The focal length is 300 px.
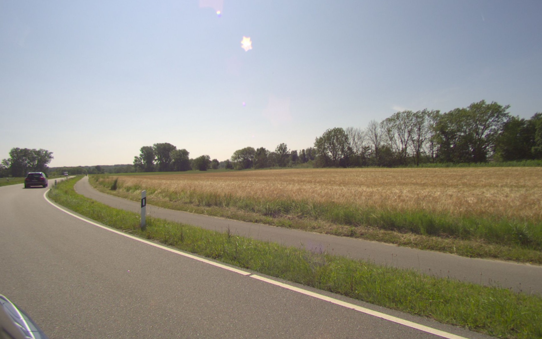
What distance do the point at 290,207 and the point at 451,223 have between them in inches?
199

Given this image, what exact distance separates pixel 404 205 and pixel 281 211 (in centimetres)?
407

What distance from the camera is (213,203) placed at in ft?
44.9

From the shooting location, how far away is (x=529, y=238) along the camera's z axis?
6.38m

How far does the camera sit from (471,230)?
7213mm

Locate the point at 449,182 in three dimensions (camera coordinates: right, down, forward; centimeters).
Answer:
(1160, 85, 2002)

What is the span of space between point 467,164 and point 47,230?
71.4 metres

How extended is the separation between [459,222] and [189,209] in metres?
10.3

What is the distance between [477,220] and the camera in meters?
7.86

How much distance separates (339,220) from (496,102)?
249 ft

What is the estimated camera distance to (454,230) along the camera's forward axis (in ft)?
24.3

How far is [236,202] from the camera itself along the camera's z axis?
43.5 ft

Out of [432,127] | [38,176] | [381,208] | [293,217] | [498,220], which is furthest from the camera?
[432,127]

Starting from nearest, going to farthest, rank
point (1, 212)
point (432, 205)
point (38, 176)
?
point (432, 205) < point (1, 212) < point (38, 176)

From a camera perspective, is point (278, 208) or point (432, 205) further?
point (278, 208)

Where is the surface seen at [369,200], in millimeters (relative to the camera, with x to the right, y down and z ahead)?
(3509, 1090, 10878)

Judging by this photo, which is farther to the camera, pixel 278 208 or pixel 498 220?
pixel 278 208

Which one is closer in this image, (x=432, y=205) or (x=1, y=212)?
(x=432, y=205)

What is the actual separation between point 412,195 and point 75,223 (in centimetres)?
1173

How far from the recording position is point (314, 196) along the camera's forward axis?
36.3 feet

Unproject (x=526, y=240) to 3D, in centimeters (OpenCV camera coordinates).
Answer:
(528, 142, 642)

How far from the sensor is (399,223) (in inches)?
325

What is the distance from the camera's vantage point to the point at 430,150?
78.0 m
